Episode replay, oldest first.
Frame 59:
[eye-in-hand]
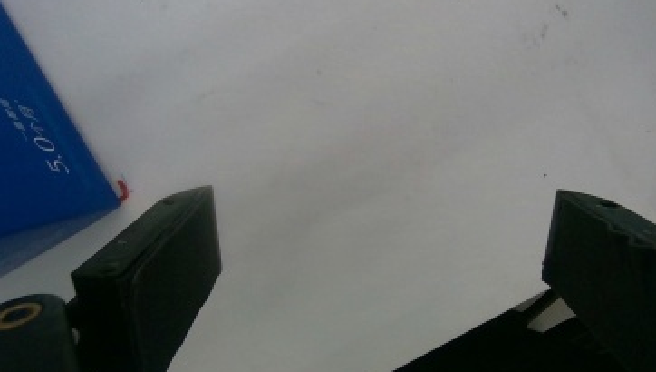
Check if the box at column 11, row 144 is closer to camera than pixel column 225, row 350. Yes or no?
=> Yes
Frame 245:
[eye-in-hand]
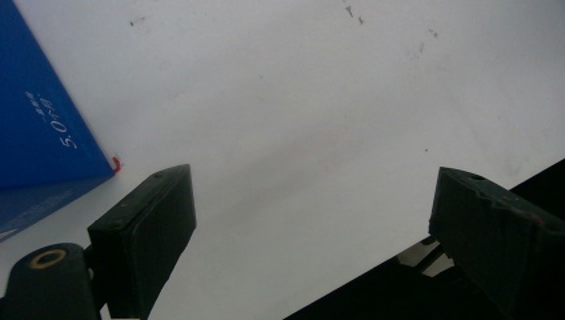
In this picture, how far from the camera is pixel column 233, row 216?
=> 19.6 centimetres
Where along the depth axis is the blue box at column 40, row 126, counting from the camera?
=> 14.5 centimetres
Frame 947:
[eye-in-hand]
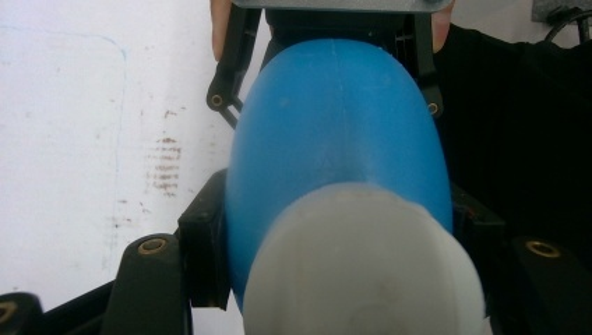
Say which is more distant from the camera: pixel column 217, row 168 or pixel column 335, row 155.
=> Pixel column 217, row 168
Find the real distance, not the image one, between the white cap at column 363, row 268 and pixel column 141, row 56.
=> 40.5 centimetres
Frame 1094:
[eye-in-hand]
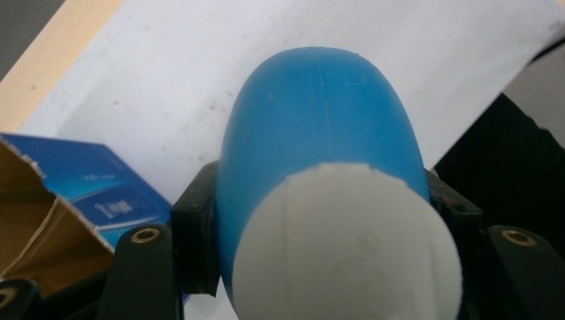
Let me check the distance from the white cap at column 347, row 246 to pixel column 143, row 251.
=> 4.6 centimetres
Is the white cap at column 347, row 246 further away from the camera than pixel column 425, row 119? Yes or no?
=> No
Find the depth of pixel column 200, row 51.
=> 42.4 centimetres
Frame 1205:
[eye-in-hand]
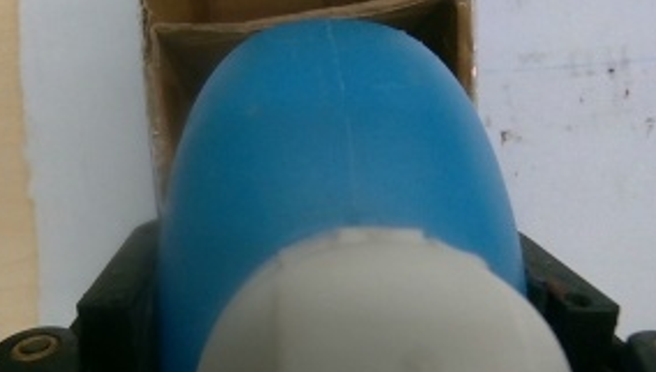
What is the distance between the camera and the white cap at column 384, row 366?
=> 5.4 centimetres
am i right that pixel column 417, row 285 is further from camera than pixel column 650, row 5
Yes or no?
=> No
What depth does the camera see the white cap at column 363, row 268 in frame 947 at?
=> 5.4 centimetres
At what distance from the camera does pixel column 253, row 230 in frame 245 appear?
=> 19.7 centimetres
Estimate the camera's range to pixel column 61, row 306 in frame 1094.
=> 6.4 centimetres
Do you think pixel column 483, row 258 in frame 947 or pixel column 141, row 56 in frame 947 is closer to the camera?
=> Pixel column 483, row 258 in frame 947
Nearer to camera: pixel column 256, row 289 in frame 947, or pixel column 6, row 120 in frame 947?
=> Pixel column 256, row 289 in frame 947
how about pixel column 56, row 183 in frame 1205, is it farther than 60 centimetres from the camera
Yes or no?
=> No
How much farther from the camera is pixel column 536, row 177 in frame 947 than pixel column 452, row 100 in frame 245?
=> 19.1 centimetres
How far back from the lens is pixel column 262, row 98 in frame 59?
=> 19.1 centimetres
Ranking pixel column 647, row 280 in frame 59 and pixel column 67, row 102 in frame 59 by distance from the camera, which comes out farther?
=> Pixel column 67, row 102 in frame 59
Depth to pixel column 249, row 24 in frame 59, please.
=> 18.7 centimetres
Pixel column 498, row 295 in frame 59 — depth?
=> 20.1 centimetres
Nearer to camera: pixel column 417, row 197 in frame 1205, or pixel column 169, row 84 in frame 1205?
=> Pixel column 417, row 197 in frame 1205
